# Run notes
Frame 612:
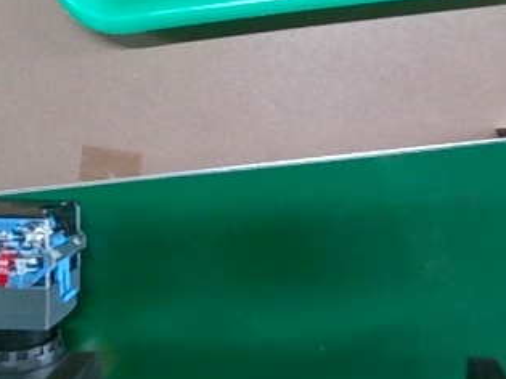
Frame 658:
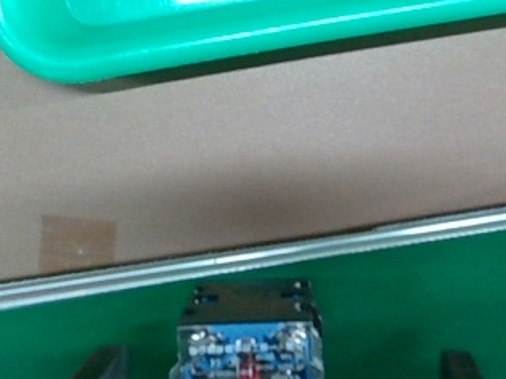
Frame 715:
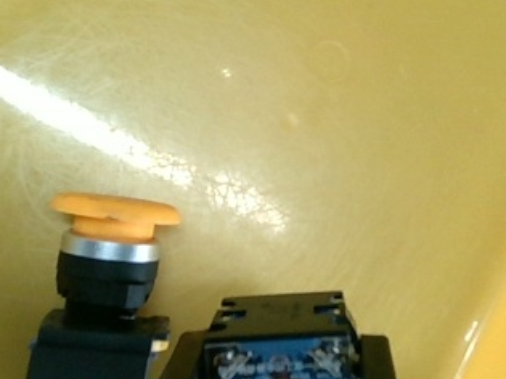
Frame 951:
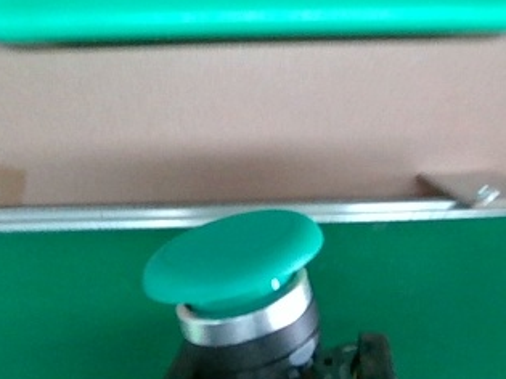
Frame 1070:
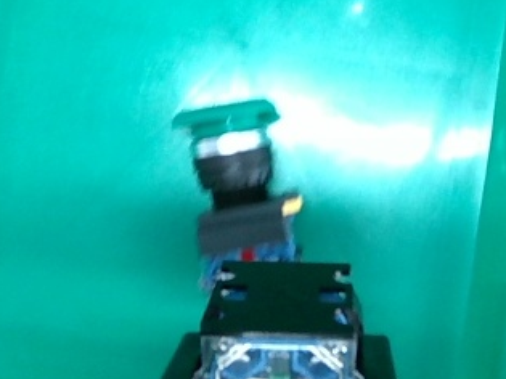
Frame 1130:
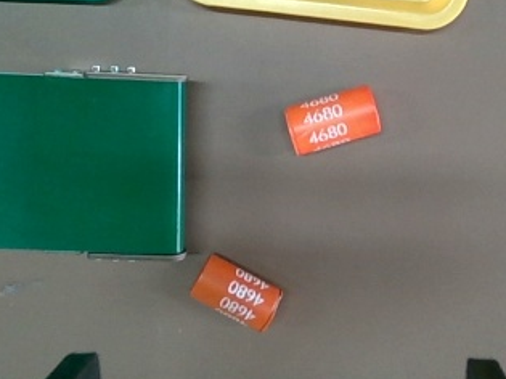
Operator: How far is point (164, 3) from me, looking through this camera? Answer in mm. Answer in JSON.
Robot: {"result_mm": 573}
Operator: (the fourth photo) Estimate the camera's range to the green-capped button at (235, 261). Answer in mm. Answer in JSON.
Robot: {"result_mm": 138}
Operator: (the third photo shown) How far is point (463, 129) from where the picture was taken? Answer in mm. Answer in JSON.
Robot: {"result_mm": 243}
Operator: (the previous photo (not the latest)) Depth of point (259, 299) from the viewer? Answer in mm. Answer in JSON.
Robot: {"result_mm": 148}
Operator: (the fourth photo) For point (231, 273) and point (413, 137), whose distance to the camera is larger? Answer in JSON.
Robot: {"result": "point (413, 137)"}
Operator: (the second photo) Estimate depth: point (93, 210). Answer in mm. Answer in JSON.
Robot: {"result_mm": 255}
